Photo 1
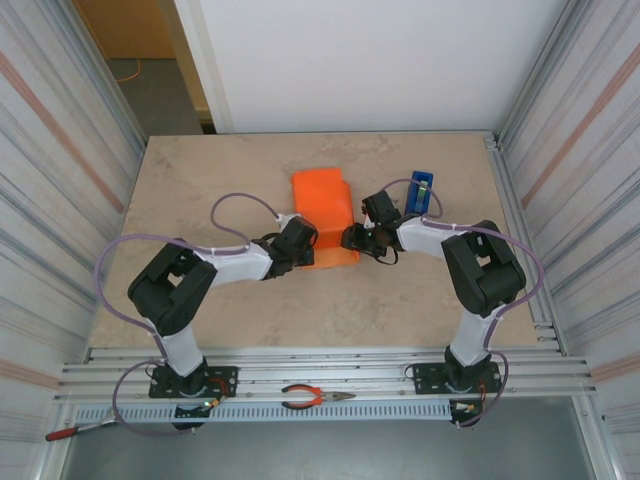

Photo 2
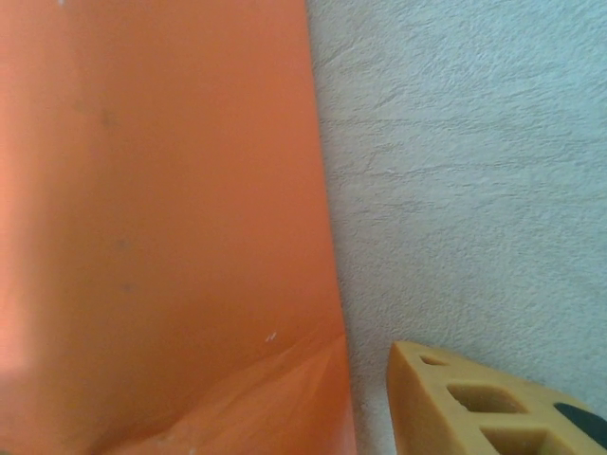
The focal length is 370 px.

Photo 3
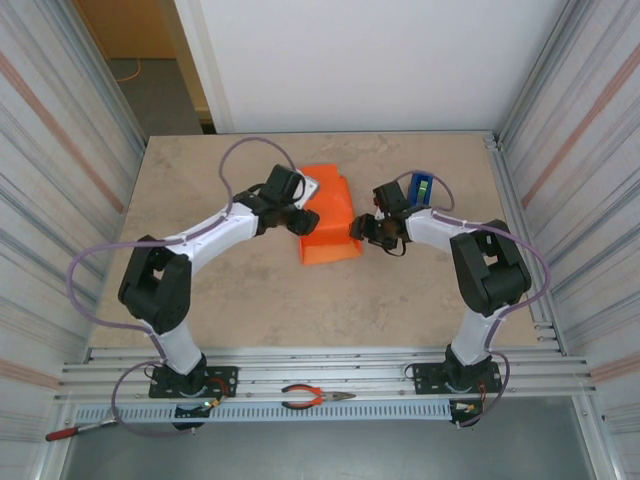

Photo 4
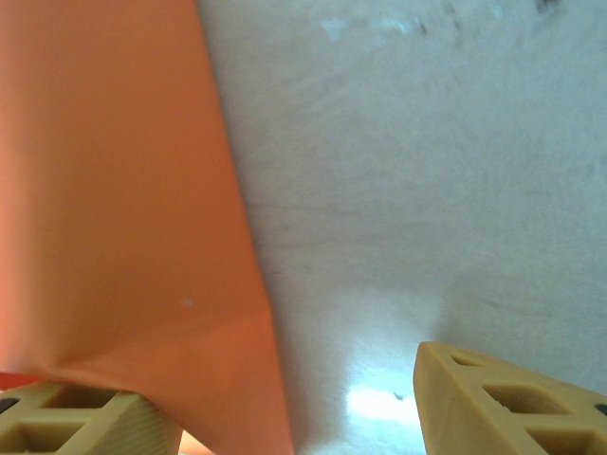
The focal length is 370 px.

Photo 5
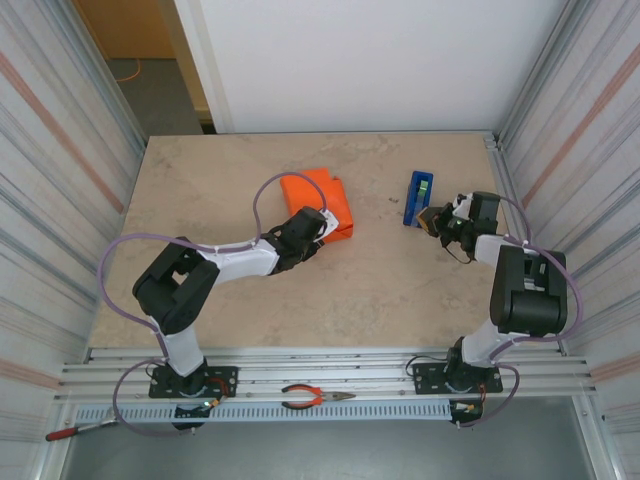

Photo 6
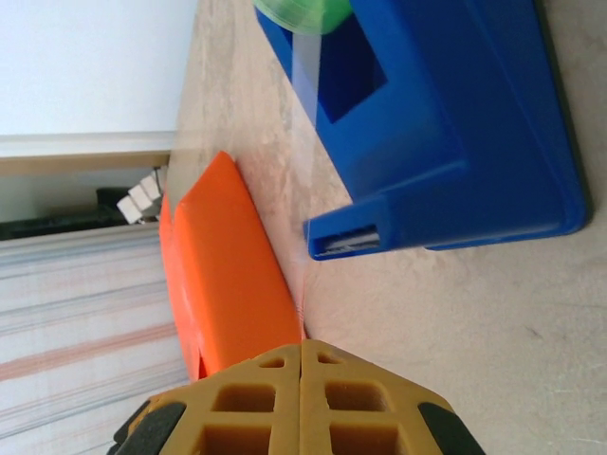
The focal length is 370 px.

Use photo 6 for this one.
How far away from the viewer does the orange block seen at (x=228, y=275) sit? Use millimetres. 283
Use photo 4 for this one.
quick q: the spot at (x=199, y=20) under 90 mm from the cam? no
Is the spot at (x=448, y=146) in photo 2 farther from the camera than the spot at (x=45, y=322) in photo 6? no
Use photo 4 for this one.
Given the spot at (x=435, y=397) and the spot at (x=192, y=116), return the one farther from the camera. spot at (x=192, y=116)
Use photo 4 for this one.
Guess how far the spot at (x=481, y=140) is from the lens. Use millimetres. 90
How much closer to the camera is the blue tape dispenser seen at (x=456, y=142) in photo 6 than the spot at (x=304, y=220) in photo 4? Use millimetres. 23
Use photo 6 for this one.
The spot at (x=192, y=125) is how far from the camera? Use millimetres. 505
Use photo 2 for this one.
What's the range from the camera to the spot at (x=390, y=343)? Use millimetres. 94
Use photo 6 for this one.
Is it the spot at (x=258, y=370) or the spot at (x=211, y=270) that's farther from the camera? spot at (x=211, y=270)
